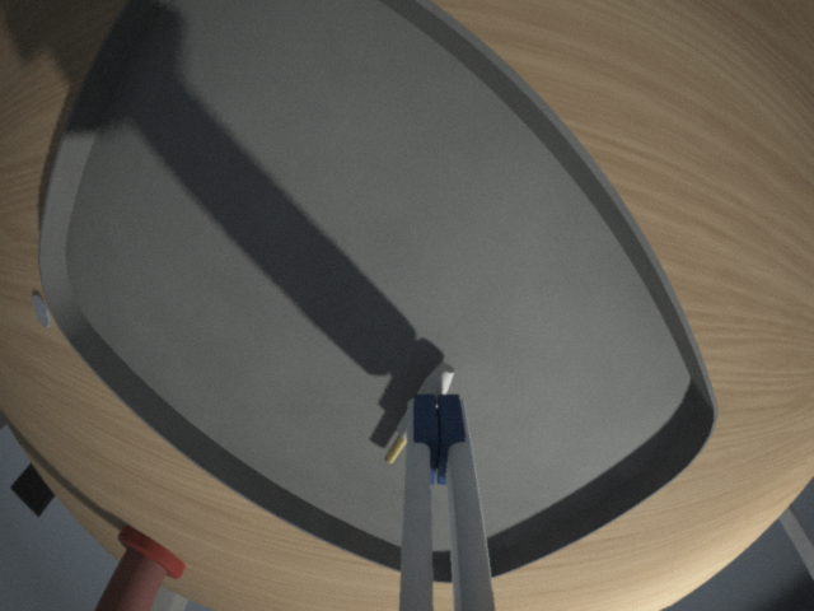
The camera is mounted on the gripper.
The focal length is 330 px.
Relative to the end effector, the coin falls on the left.
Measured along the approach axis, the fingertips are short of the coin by 19 millimeters.
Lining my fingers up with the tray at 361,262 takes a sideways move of 22 millimeters left.
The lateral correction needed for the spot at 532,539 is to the right.
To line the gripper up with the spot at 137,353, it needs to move 128 millimeters left.
